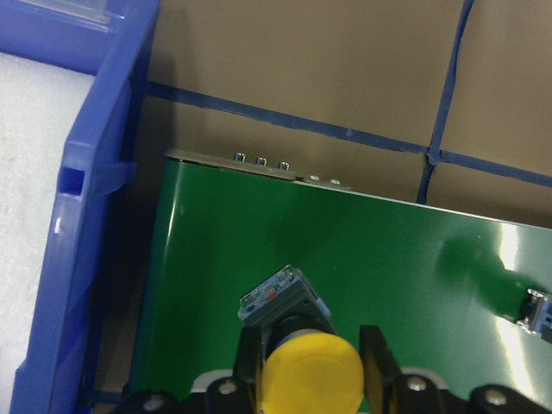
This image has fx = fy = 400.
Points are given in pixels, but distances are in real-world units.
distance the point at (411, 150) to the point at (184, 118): 18 cm
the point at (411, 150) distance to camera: 33 cm
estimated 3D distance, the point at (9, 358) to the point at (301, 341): 22 cm
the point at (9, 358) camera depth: 26 cm
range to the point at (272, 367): 14 cm
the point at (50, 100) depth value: 25 cm
